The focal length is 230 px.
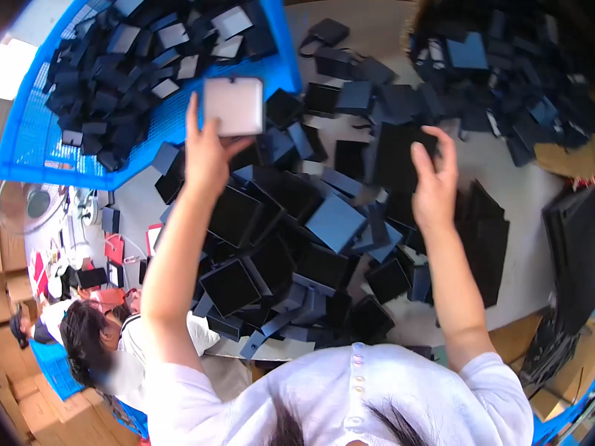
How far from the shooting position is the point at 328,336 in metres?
0.485

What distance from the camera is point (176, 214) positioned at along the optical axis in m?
0.265

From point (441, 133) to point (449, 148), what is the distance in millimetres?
22

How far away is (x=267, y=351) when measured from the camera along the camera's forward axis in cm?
65.1

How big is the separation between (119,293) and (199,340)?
46.9 centimetres

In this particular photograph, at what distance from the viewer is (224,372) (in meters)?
0.650

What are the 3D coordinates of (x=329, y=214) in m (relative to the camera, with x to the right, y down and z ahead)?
(0.062, -0.016, 0.442)

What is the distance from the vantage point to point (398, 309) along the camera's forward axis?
535mm

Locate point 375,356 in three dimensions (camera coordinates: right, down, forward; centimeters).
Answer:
(10.6, 18.4, 26.6)

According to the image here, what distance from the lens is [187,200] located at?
0.866ft

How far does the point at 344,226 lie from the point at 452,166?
0.742 feet

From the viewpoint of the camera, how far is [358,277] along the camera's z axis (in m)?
0.561

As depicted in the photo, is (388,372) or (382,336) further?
(382,336)

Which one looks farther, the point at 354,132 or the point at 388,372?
the point at 354,132

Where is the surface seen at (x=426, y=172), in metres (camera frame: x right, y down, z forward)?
(0.157, -0.063, 0.245)

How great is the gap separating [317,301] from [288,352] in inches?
10.71

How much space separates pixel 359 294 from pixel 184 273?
0.437 m

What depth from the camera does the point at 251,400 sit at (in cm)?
19.9

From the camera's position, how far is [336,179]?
1.585 ft

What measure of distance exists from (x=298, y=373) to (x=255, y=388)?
0.186 ft
